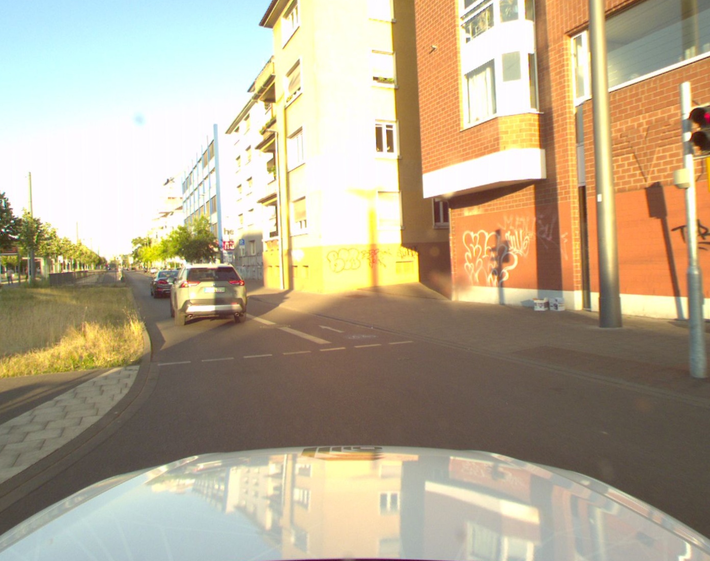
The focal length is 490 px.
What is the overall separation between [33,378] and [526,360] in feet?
23.2

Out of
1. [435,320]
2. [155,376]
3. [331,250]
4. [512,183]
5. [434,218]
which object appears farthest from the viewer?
[434,218]

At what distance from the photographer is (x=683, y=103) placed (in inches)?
238

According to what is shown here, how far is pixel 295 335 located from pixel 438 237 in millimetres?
15530

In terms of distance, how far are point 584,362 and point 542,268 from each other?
6.11 metres

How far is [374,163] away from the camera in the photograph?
75.6 feet

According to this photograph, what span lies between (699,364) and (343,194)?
17630 mm

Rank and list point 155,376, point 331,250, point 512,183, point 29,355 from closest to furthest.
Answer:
point 155,376
point 29,355
point 512,183
point 331,250

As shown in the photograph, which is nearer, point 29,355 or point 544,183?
point 29,355

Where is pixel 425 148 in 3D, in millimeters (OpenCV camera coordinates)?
(2174, -4099, 15349)

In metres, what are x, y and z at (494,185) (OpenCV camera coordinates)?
(3.87, -2.65, 13.90)

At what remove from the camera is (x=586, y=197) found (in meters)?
11.7

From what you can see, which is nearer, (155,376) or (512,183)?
(155,376)

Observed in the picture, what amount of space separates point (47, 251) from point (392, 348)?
48.5 metres

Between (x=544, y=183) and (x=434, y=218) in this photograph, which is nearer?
(x=544, y=183)

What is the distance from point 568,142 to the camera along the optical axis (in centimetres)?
1189

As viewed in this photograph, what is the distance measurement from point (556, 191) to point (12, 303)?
75.7 feet

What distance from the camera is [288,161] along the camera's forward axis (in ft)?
84.5

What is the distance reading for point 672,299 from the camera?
994 centimetres

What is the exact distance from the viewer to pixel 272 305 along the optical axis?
61.0 ft

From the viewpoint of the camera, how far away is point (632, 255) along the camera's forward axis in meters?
10.6

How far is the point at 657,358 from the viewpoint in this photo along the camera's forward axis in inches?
274

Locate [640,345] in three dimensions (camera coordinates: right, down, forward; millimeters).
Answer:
(4345, 972, 7797)
